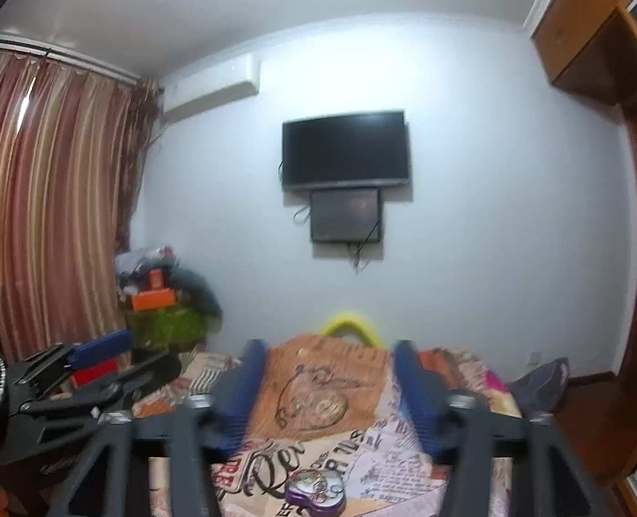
Operator: Depth order question: does point (527,89) come after point (166,99) going away from the camera? (yes/no)
Robot: no
Operator: What's the depth to point (349,228) in metres? Reply in plain English.
Robot: 1.53 m from the camera.
Operator: Range to point (468,277) in metres? Reply in plain English.
Robot: Close to 1.42 m.
Operator: Measure how far point (135,81) and point (166,99) are from each other. Measure in metres. Reply in plain English.
Robot: ~0.43 m
